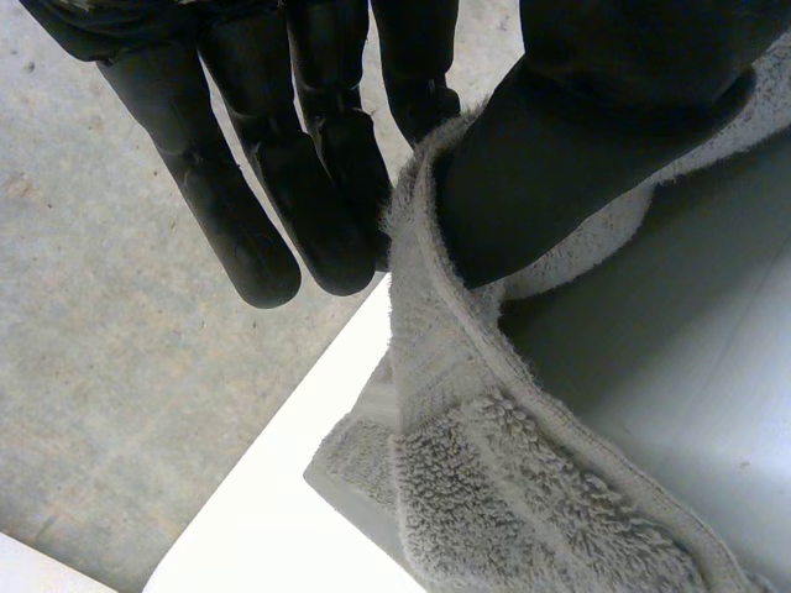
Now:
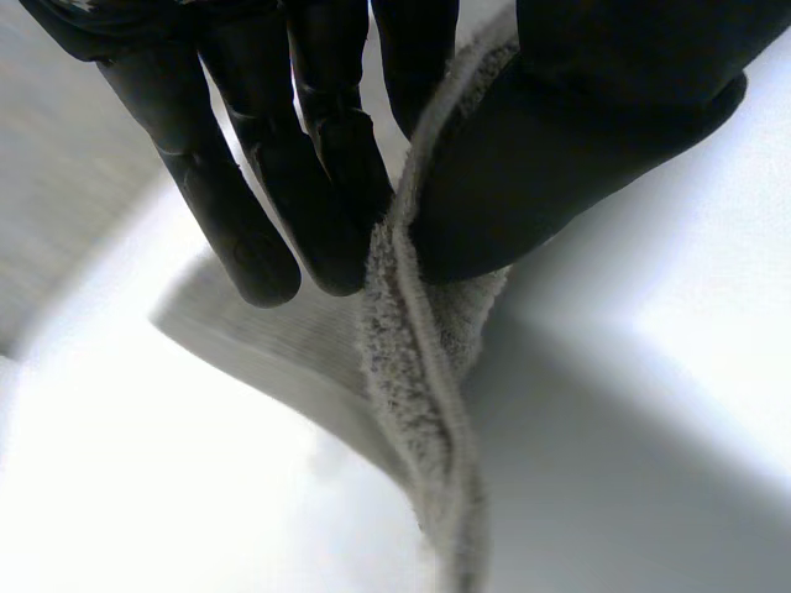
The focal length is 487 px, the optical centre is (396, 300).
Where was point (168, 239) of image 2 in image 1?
[282, 463]
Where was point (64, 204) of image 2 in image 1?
[191, 429]
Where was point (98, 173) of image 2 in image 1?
[221, 396]
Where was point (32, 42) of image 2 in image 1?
[178, 292]
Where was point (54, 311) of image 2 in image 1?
[174, 540]
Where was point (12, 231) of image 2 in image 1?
[145, 460]
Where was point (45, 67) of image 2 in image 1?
[185, 310]
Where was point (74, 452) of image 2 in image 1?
out of view
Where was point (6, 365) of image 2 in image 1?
out of view
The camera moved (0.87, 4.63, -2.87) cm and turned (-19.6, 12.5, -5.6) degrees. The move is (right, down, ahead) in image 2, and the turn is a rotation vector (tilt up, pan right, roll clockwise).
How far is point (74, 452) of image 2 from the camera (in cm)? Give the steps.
Same point in image 1: out of view, so can't triangulate
Depth ≈ 39.3 cm
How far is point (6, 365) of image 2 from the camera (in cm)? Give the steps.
Same point in image 1: out of view, so can't triangulate
Depth ≈ 59.9 cm
